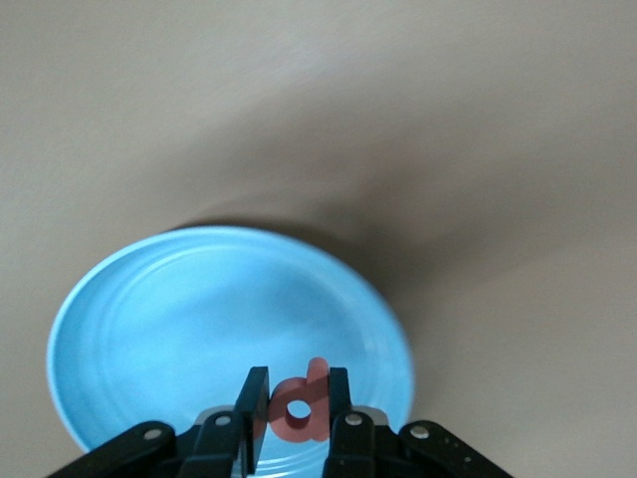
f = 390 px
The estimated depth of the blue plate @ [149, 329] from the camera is 213 mm.
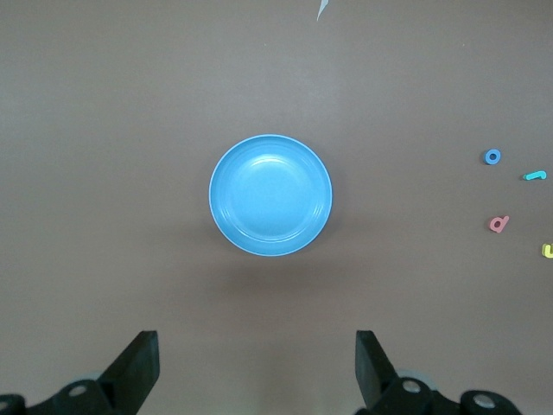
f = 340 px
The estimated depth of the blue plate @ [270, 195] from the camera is 553 mm.
